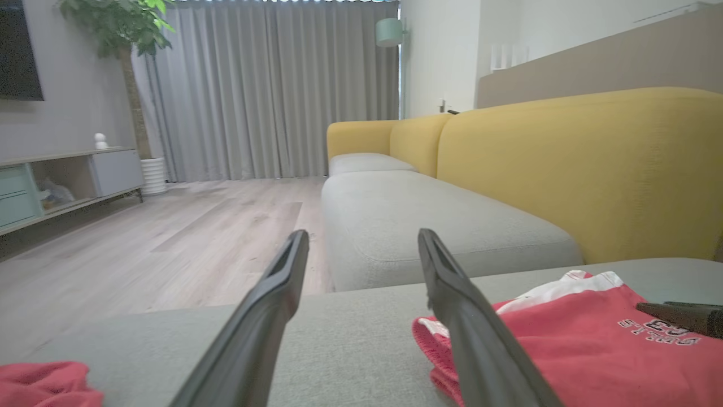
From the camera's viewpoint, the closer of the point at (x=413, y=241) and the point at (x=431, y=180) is the point at (x=413, y=241).
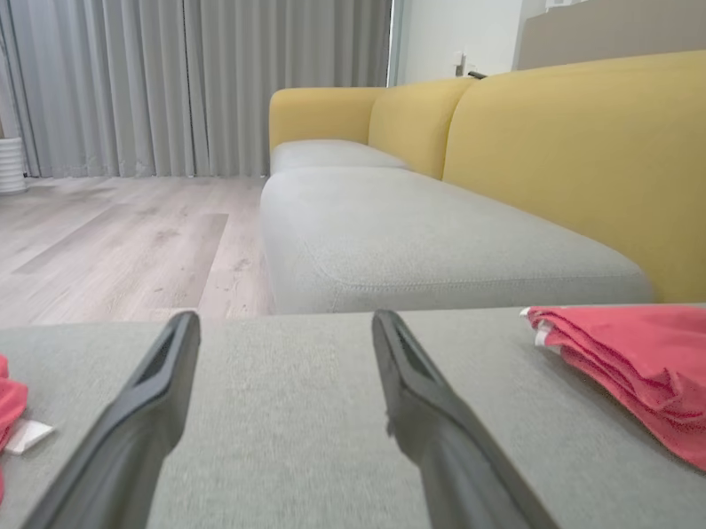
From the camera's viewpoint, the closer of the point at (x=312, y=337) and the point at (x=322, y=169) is the point at (x=312, y=337).
